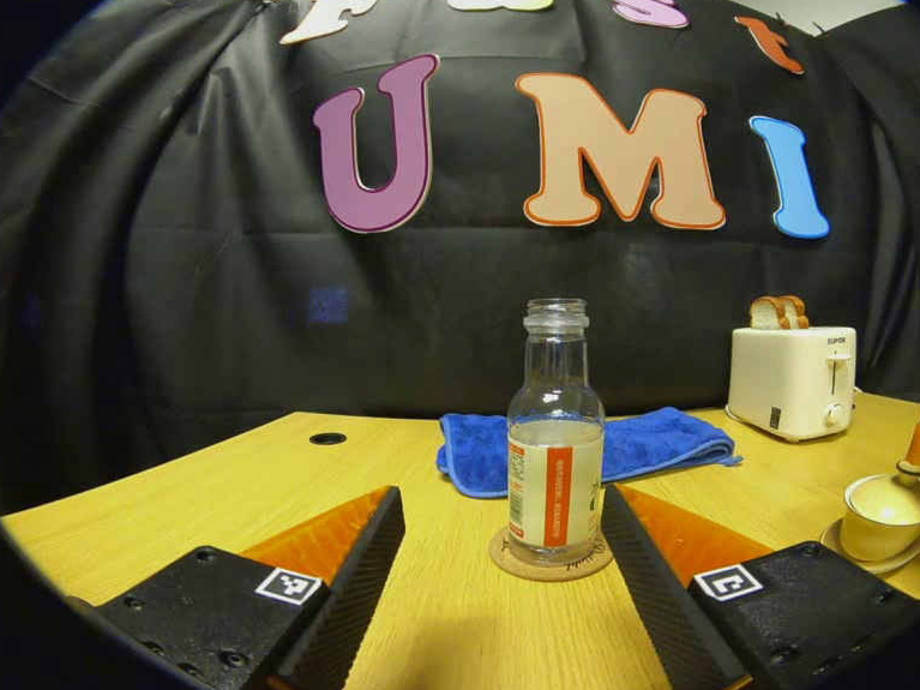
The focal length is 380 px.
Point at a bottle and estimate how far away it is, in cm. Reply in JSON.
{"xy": [557, 405], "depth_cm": 19.9}
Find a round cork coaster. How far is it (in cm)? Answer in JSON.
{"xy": [557, 573], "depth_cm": 18.6}
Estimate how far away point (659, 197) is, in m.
0.51
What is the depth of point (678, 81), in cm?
49.5
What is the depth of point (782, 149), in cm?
50.1
